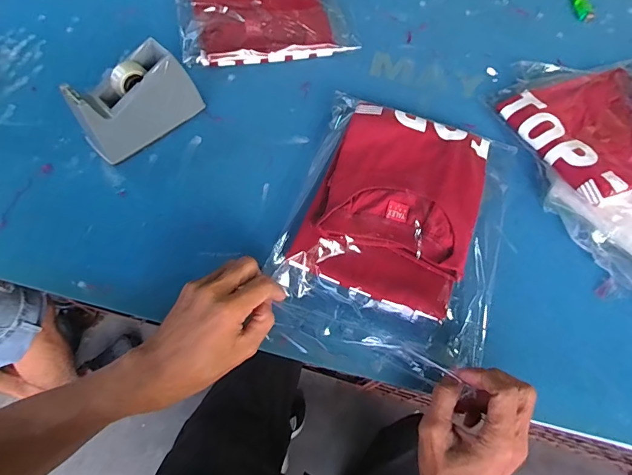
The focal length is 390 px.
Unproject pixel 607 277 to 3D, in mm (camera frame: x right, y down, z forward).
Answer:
(334, 45, 452)

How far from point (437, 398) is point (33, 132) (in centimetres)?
55.7

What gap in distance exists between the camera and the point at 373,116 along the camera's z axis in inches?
19.59

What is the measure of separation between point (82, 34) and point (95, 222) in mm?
328

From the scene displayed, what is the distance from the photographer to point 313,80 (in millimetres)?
558

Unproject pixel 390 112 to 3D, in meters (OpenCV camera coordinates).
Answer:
(0.095, -0.159, 0.502)

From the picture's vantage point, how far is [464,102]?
1.841 feet

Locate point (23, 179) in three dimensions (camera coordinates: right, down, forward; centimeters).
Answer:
(-34.2, -6.7, 46.0)

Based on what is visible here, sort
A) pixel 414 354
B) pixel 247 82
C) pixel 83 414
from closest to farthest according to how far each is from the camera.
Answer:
pixel 83 414 < pixel 414 354 < pixel 247 82

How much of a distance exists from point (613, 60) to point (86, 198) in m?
0.796

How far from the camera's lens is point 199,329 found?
0.329m

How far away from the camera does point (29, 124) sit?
0.500 metres

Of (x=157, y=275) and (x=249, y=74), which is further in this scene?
(x=249, y=74)

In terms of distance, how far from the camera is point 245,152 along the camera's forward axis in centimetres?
50.2

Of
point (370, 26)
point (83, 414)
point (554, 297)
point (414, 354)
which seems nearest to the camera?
point (83, 414)

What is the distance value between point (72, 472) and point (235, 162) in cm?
103.9

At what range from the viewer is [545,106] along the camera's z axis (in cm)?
53.4

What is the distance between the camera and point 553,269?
0.453 m

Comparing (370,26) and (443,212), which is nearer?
(443,212)

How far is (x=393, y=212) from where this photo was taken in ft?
1.488

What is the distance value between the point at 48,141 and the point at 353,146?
1.246ft

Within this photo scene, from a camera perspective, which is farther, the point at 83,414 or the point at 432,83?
the point at 432,83

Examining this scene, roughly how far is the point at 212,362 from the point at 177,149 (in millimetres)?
278
